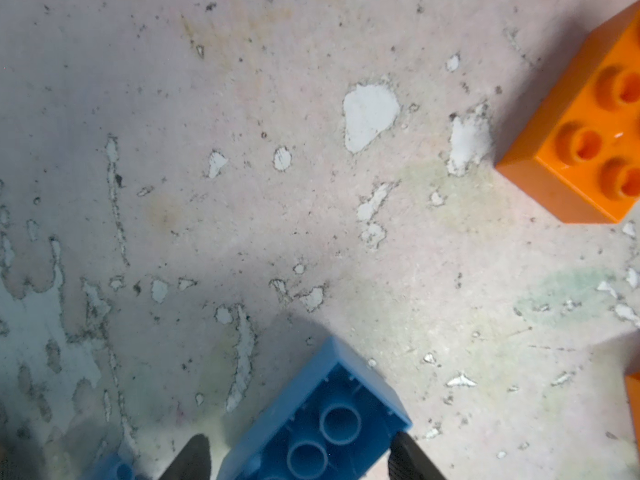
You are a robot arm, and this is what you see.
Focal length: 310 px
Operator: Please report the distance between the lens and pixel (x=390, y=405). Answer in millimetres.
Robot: 93
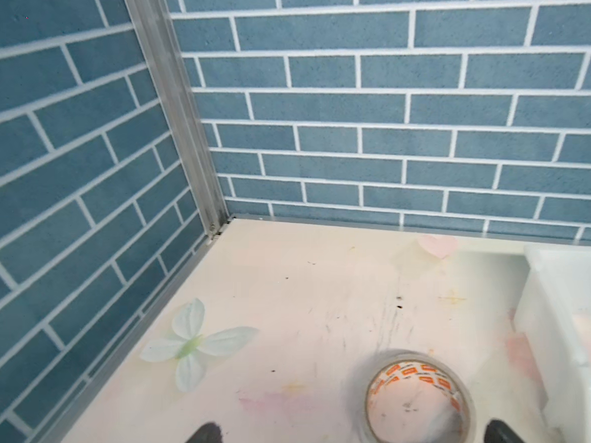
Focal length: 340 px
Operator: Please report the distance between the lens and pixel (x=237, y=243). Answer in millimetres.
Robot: 514
